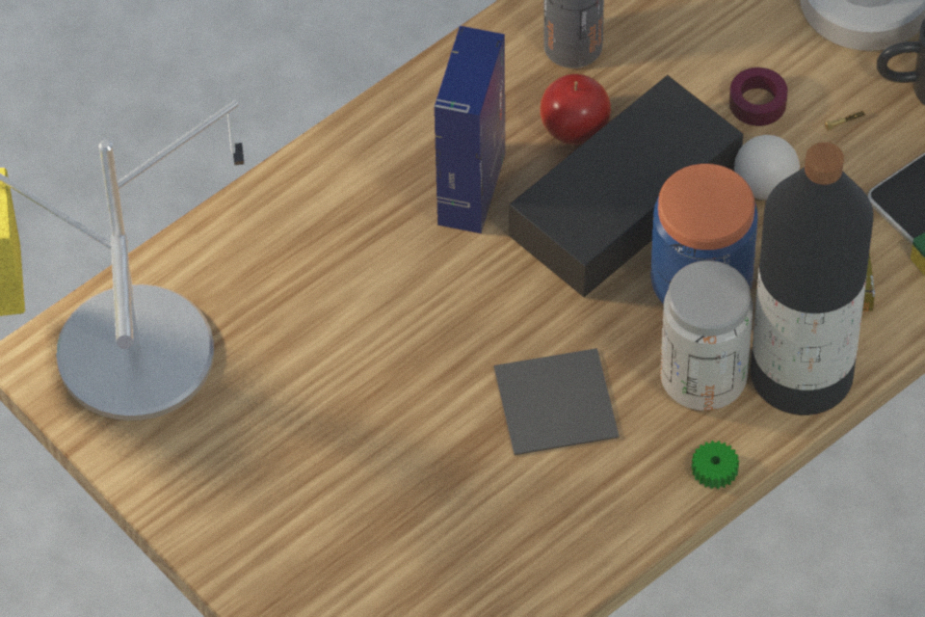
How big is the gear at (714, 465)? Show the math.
Physical span ≈ 3.9 cm
Opposite edges: (692, 465), (738, 465)
Span in the image = 738 − 692 = 46 px
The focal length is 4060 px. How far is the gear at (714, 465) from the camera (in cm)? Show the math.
Distance = focal length × physical span / span in the image = 4060 × 3.9 / 46 = 344.2 cm
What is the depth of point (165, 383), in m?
3.441
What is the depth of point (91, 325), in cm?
347.5
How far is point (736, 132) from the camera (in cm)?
353.7
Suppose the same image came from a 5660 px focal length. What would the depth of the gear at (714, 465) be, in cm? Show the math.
Distance = focal length × physical span / span in the image = 5660 × 3.9 / 46 = 479.9 cm
